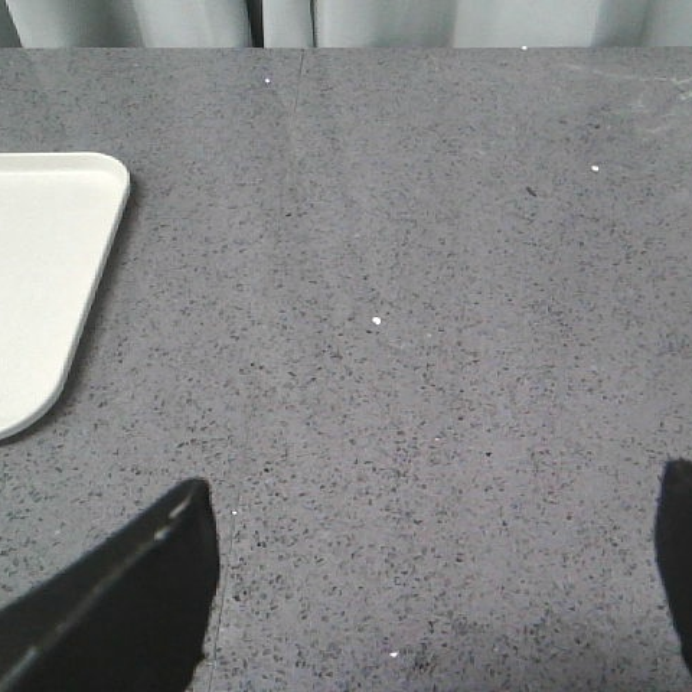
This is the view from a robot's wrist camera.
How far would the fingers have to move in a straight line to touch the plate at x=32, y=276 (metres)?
0.387 metres.
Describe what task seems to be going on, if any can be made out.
No clear task can be made out, as the gripper is open over a mostly empty surface and holds nothing.
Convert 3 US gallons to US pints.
24 US pints
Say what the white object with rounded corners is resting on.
It is resting on a grey speckled surface.
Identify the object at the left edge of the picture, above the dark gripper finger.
It is a white, shallow tray-like object with rounded corners, partly out of view.
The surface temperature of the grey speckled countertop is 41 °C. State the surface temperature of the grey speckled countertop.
The surface temperature of the countertop is 41 °C.
